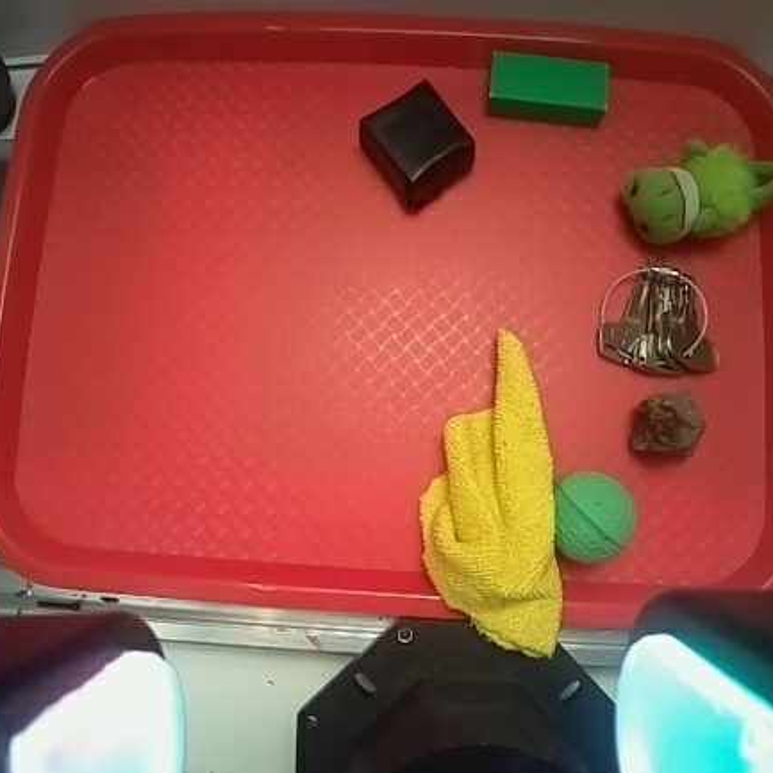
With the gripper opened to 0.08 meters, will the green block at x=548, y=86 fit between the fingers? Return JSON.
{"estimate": true}
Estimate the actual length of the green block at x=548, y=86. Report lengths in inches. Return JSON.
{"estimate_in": 2.7}
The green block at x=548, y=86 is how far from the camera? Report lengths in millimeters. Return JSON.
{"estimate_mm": 319}
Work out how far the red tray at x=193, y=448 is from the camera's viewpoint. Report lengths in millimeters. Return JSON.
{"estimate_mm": 317}
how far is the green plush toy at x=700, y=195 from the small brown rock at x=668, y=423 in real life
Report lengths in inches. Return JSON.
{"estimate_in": 4.9}
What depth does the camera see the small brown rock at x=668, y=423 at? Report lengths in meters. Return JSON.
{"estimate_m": 0.296}
